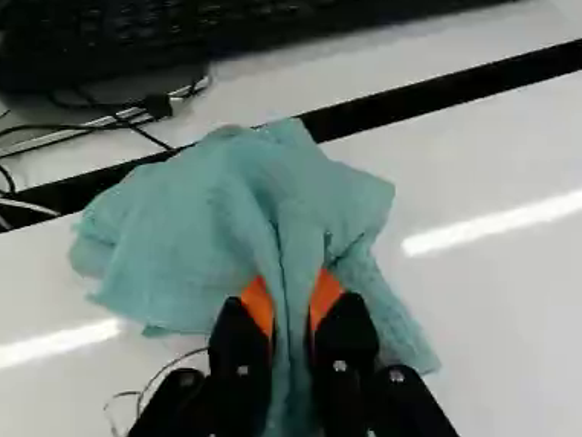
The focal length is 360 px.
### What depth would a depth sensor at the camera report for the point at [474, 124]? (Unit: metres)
0.259

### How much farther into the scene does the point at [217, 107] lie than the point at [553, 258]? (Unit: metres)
0.067

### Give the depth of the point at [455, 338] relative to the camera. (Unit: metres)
0.194

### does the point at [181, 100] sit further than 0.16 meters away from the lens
Yes.

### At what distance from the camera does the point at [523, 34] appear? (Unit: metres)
0.290

